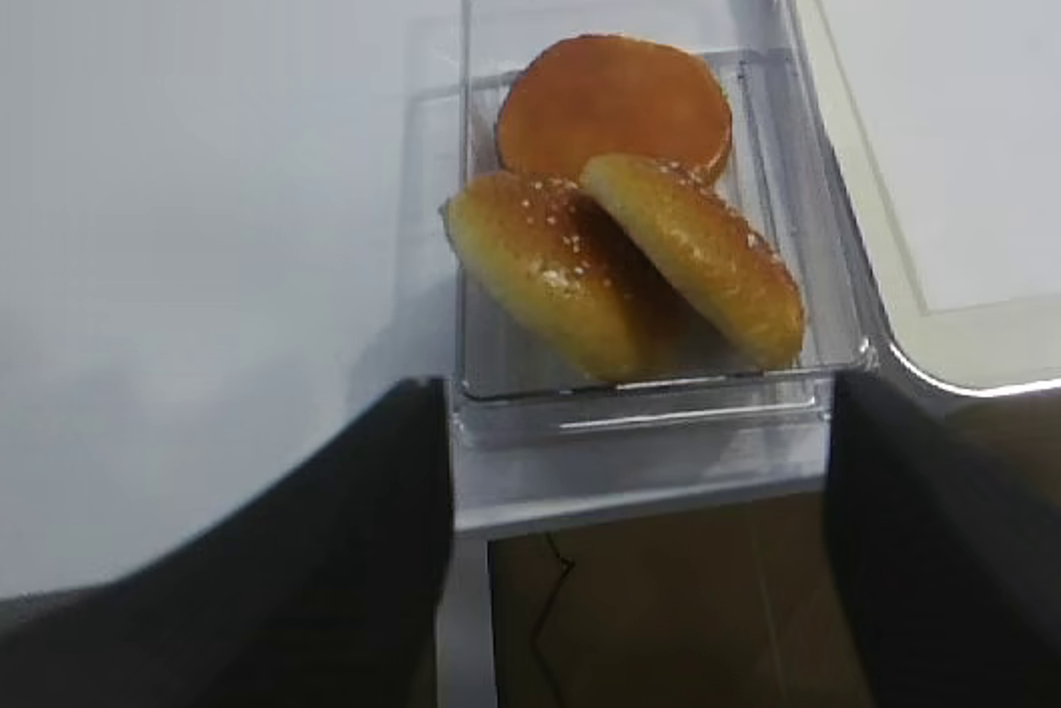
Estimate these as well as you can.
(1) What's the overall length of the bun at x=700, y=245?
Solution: approximately 8.6 centimeters
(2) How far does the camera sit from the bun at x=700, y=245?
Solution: approximately 29.2 centimeters
